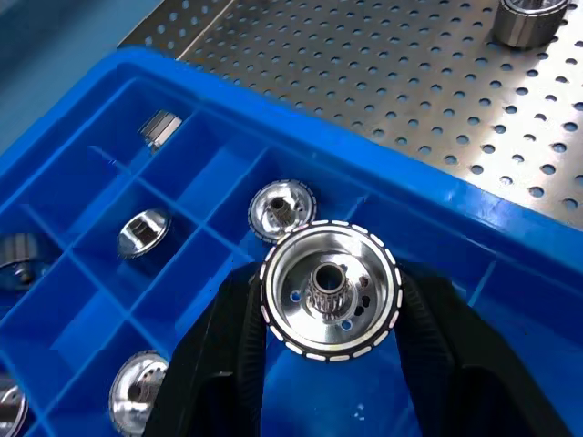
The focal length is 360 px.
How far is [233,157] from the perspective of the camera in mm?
229

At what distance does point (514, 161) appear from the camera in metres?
0.205

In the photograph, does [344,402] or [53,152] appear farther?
[53,152]

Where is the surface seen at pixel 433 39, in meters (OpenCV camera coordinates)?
(0.101, -0.132, 0.258)

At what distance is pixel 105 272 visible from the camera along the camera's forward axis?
19.1 cm

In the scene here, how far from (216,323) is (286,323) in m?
0.020

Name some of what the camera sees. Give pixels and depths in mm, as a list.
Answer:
- metal rollers (331, 289): 91 mm

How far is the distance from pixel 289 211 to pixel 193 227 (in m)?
0.050

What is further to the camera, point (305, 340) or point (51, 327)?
point (51, 327)

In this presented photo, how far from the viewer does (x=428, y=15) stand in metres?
0.269

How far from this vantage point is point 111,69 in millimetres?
215

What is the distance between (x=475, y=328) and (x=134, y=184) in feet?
0.596

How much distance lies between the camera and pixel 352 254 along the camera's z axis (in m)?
0.095

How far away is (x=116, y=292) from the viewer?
0.578 ft

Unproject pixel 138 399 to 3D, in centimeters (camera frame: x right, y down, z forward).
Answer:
(-6.7, 7.7, 15.3)

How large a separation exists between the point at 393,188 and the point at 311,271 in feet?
0.196

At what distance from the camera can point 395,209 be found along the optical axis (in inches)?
5.78

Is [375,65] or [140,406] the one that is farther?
[375,65]
